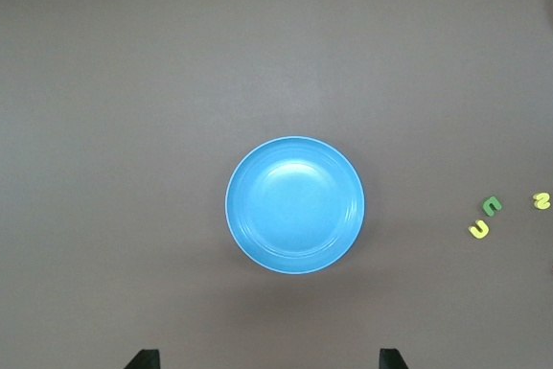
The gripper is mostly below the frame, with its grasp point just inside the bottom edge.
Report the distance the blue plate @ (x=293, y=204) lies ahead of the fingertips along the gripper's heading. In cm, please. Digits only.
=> 38.6
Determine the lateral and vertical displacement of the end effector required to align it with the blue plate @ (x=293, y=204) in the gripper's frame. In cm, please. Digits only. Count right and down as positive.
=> [0.9, -4.7]
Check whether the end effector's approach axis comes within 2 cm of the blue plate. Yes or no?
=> No.
